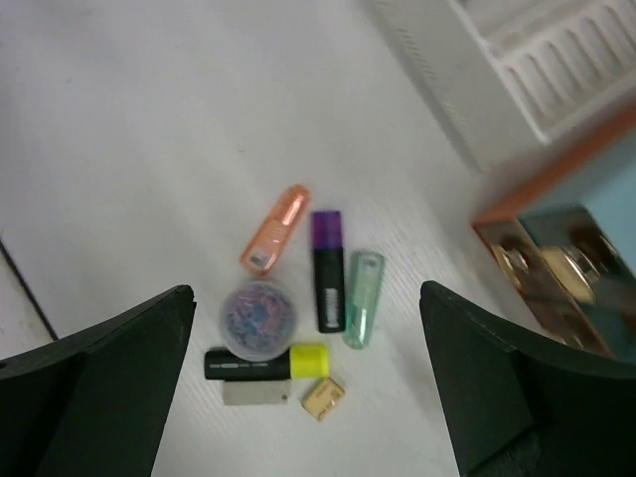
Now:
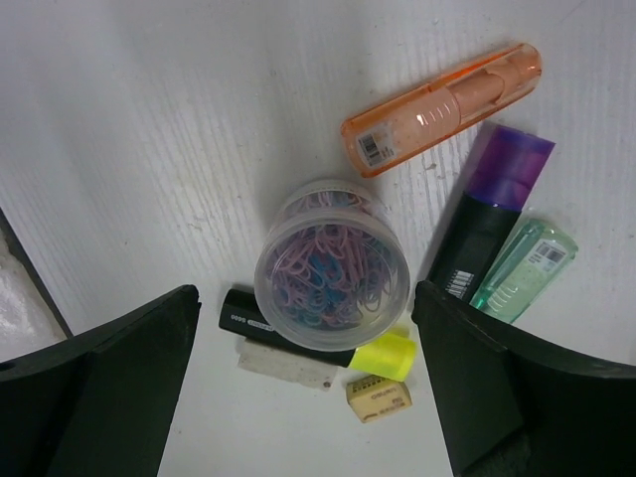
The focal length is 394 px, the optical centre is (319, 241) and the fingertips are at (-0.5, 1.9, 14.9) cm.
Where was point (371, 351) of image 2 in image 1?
[300, 361]
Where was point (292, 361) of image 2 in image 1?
[257, 387]
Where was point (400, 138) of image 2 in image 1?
[267, 248]
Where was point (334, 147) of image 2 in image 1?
[240, 268]
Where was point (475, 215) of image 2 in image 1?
[322, 255]
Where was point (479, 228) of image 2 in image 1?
[327, 261]
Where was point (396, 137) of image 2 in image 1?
[264, 249]
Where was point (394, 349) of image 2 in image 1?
[314, 354]
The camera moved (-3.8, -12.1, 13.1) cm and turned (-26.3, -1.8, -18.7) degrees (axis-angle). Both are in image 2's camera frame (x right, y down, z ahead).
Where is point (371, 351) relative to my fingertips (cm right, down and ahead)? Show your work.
Same point in image 1: (300, 361)
Lens distortion: small
Without the rotation = (300, 361) rotated by (26.3, 1.8, 18.7) degrees = (306, 169)
Disparity in y = 169 - 351 = -182 px
Pixels from centre = 169 - 241 = -72 px
Depth = (focal length · move down - pixels from centre · move ahead) / disparity = (394 · (-12.1) - (-72) · 13.1) / (-182) = (-4767.4 - (-943.2)) / (-182) = -3824.2 / (-182) = 21.0 cm
Right of the camera = (x - centre x) · depth / focal length = (371 - 319) · 21.0 / 394 = 2.8 cm
Down from the camera = (y - centre y) · depth / focal length = (351 - 241) · 21.0 / 394 = 5.9 cm
Offset = (right, down, depth) - fingertips = (2.8, 5.9, 21.0) - (-0.5, 1.9, 14.9) = (3.3, 4.0, 6.1) cm
Between the fingers? no
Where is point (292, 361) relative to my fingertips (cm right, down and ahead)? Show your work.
Same point in image 1: (257, 387)
Lens distortion: small
Without the rotation = (257, 387) rotated by (26.3, 1.8, 18.7) degrees = (260, 179)
Disparity in y = 179 - 361 = -182 px
Pixels from centre = 179 - 241 = -62 px
Depth = (focal length · move down - pixels from centre · move ahead) / disparity = (394 · (-12.1) - (-62) · 13.1) / (-182) = (-4767.4 - (-812.2)) / (-182) = -3955.2 / (-182) = 21.7 cm
Right of the camera = (x - centre x) · depth / focal length = (292 - 319) · 21.7 / 394 = -1.5 cm
Down from the camera = (y - centre y) · depth / focal length = (361 - 241) · 21.7 / 394 = 6.6 cm
Offset = (right, down, depth) - fingertips = (-1.5, 6.6, 21.7) - (-0.5, 1.9, 14.9) = (-1.0, 4.7, 6.8) cm
Between the fingers? no
